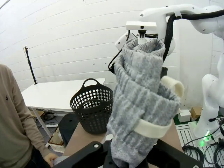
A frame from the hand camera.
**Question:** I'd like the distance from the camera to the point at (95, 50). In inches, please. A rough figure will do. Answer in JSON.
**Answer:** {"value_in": 68}

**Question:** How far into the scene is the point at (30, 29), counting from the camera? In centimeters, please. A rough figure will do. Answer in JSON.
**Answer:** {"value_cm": 169}

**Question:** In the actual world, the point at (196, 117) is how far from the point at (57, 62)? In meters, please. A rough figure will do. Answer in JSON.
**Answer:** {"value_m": 2.20}

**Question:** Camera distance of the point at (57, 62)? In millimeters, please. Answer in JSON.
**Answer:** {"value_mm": 1885}

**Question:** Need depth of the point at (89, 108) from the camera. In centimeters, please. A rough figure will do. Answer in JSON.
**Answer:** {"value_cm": 56}

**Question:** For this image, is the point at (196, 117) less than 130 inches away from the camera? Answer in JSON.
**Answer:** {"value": true}

